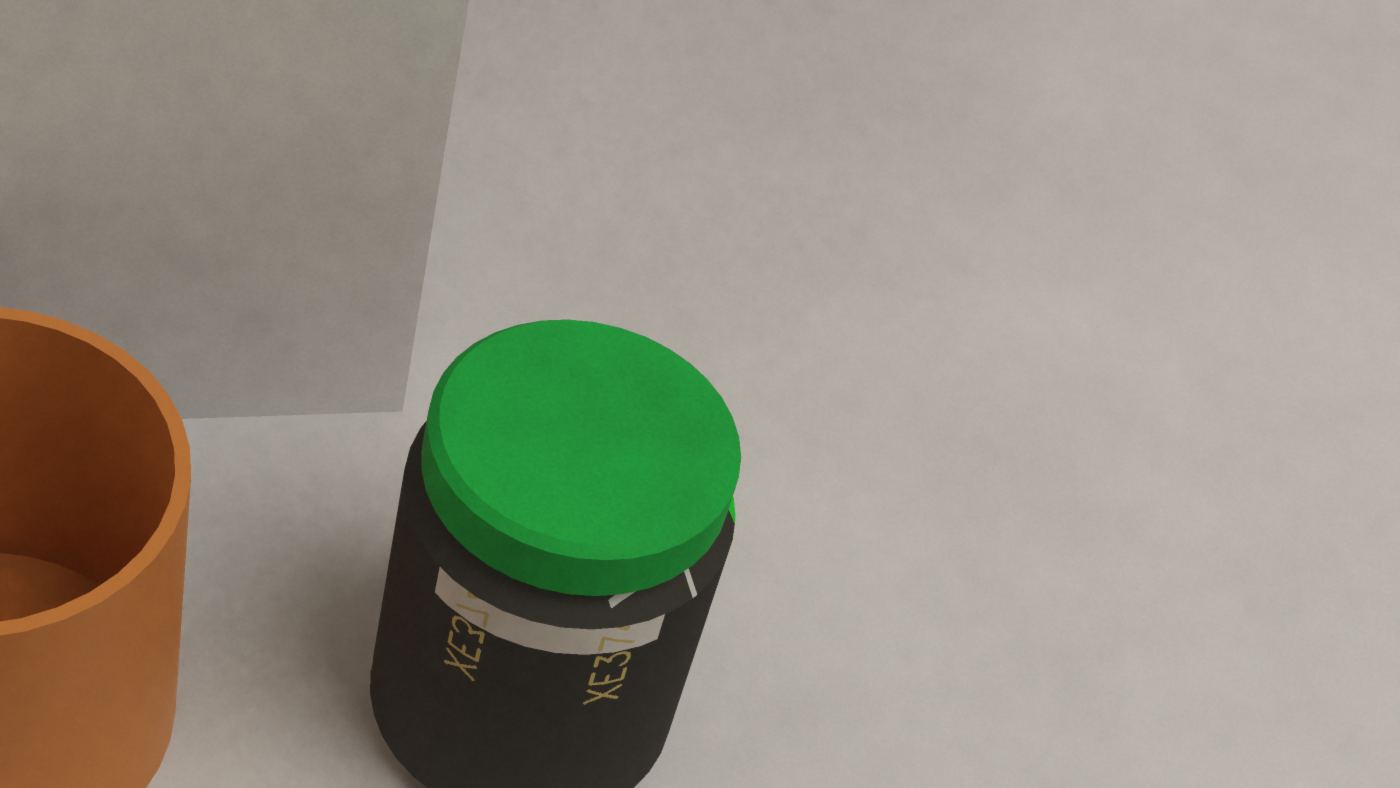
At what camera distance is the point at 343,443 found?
571 mm

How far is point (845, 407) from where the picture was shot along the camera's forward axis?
2.009ft

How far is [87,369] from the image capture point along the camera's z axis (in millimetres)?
477

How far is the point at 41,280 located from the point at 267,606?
0.087 m

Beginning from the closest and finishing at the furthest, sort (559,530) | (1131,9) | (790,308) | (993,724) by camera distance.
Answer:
(559,530)
(993,724)
(790,308)
(1131,9)

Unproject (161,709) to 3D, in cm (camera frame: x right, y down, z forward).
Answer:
(-10.9, 6.4, 48.5)

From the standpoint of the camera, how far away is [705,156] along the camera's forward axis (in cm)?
66.7

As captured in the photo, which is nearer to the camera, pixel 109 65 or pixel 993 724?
pixel 109 65

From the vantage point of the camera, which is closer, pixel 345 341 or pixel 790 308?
pixel 345 341

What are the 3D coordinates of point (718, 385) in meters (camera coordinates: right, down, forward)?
(0.005, -0.002, 0.609)

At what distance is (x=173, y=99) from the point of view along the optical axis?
1.616ft

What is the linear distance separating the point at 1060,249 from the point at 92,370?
0.976 feet

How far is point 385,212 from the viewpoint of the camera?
20.86 inches

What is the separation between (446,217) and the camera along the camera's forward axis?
0.630 m

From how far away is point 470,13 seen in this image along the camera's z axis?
2.260 feet

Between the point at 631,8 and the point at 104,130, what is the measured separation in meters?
0.242

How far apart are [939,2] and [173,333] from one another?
294mm

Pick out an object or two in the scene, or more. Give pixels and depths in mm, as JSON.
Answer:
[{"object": "jar", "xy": [553, 560], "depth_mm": 444}]
